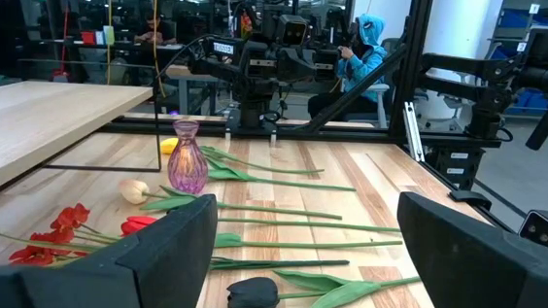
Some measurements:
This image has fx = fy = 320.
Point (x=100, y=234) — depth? 38.5 centimeters, roughly.
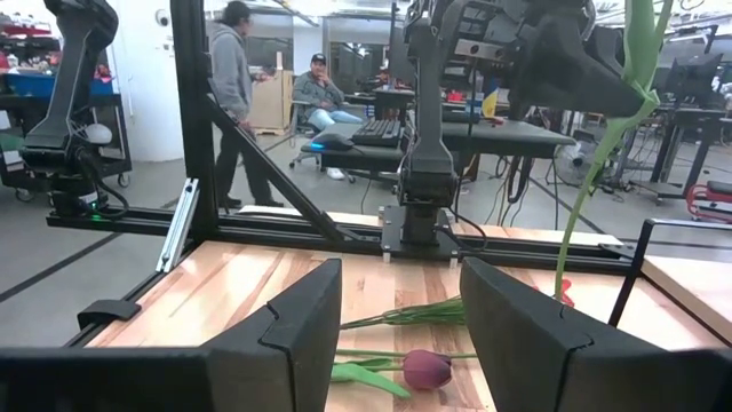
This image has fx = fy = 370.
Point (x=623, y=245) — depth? 67.6 centimeters, roughly.
